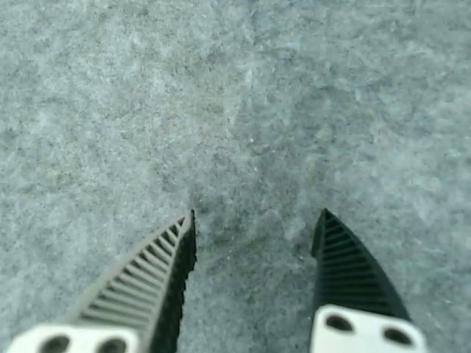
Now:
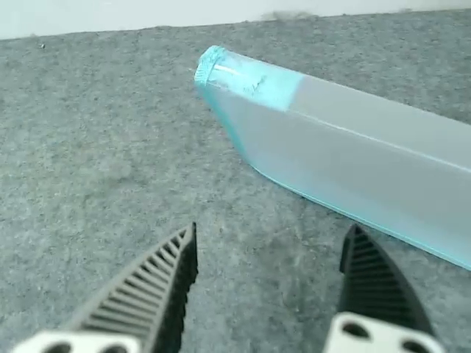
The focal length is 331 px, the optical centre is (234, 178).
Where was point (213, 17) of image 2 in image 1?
out of view
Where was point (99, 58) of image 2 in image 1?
out of view
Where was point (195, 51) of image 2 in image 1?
out of view
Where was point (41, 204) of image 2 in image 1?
out of view
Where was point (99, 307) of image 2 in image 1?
on the gripper
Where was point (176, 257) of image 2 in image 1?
on the gripper
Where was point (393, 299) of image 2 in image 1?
on the gripper
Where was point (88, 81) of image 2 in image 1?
out of view
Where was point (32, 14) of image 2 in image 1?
out of view
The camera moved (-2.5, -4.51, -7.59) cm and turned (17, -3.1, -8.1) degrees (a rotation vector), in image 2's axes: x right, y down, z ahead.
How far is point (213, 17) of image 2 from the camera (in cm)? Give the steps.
In image 1: out of view, so can't triangulate
Depth ≈ 36.3 cm
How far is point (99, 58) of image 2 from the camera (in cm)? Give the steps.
In image 1: out of view, so can't triangulate
Depth ≈ 34.9 cm
